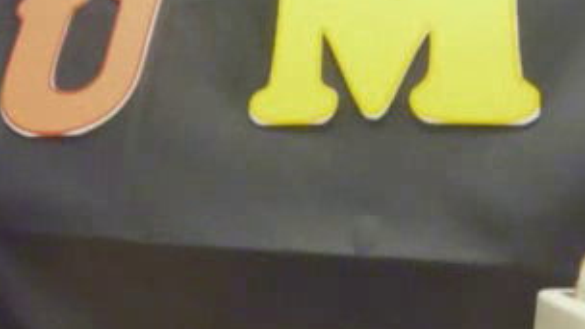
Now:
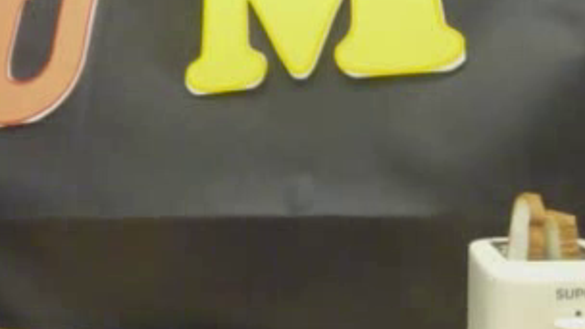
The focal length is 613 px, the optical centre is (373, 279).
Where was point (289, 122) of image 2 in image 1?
[356, 160]
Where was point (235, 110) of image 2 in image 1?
[299, 143]
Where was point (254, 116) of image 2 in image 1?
[319, 151]
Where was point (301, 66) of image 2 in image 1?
[374, 106]
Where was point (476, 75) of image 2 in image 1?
[548, 131]
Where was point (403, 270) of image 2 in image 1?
[463, 315]
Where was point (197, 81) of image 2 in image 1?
[261, 111]
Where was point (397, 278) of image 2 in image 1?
[456, 323]
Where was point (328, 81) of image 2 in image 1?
[400, 124]
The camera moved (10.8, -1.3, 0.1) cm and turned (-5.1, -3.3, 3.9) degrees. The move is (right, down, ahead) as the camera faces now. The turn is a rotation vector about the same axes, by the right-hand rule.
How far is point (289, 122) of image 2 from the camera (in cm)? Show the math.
Match in image 1: (356, 160)
Lens distortion: too large to triangulate
Depth ≈ 69.1 cm
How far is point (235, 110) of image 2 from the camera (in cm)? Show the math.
Match in image 1: (299, 143)
Lens distortion: too large to triangulate
Depth ≈ 70.7 cm
